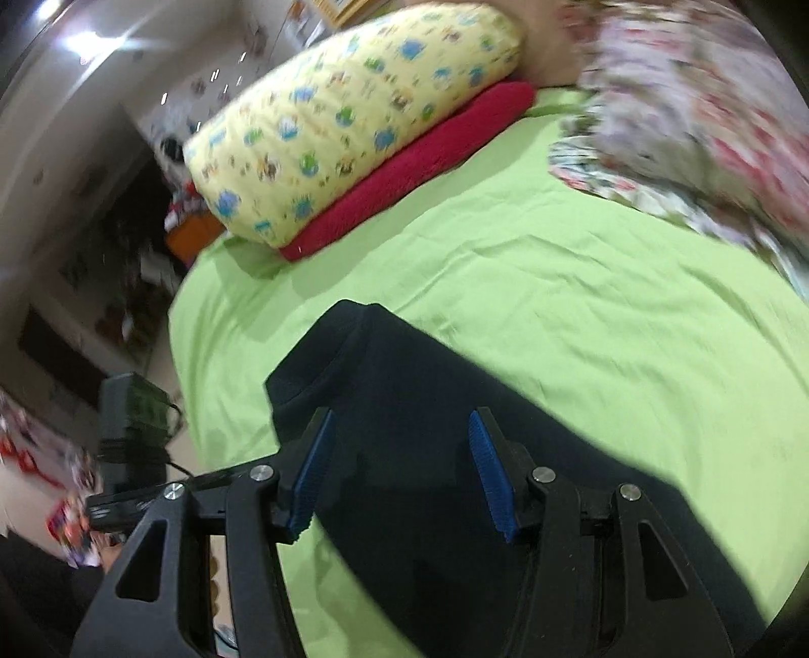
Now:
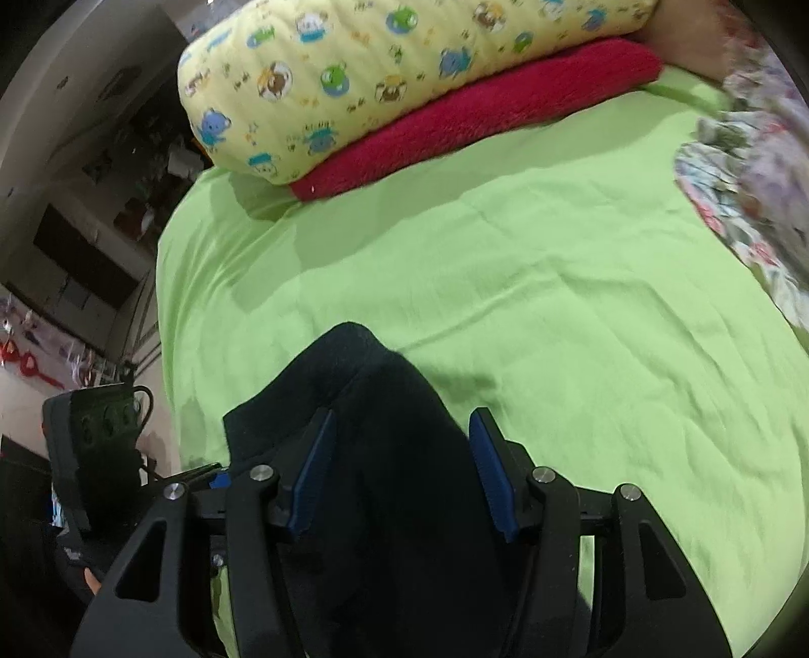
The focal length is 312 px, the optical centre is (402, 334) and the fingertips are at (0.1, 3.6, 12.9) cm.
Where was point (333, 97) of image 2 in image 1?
[309, 177]
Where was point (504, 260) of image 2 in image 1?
[437, 253]
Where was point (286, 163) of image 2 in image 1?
[281, 228]
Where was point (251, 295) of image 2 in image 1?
[264, 329]
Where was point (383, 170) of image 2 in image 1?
[349, 226]
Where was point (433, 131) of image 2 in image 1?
[379, 190]
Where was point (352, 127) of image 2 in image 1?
[323, 197]
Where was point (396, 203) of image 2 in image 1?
[362, 243]
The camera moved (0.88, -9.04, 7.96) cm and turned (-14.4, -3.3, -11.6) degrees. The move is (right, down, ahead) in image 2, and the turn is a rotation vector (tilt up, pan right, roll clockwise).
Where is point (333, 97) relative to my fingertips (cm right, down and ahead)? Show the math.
In image 1: (309, 177)
Lens distortion: too large to triangulate
Estimated depth ≈ 19.1 cm
Right of the camera ≈ -5.5 cm
Down from the camera ≈ -18.9 cm
From the fingertips = (right, down, depth) - fingertips = (-5.5, -18.9, 19.1) - (0.1, 3.6, 12.9) = (-5.6, -22.5, 6.2) cm
If I closed now, would that point be between the fingertips? no
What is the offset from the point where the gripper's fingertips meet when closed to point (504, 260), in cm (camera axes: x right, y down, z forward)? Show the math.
In image 1: (437, 253)
Lens distortion: small
With the camera's turn undone = (437, 253) rotated by (14.4, 3.3, 11.6) degrees = (486, 173)
Parallax in y = 173 - 260 = -87 px
Pixels from centre = 173 - 334 = -161 px
Depth = (focal length · move down - pixels from centre · move ahead) / parallax = (312 · (-9.04) - (-161) · 7.96) / (-87) = (-2820.48 - (-1281.56)) / (-87) = -1538.92 / (-87) = 17.7 cm
Right of the camera ≈ 6.1 cm
Down from the camera ≈ -4.4 cm
From the fingertips = (right, down, depth) - fingertips = (6.1, -4.4, 17.7) - (0.1, 3.6, 12.9) = (6.0, -8.0, 4.8) cm
If I closed now, would that point be between the fingertips? no
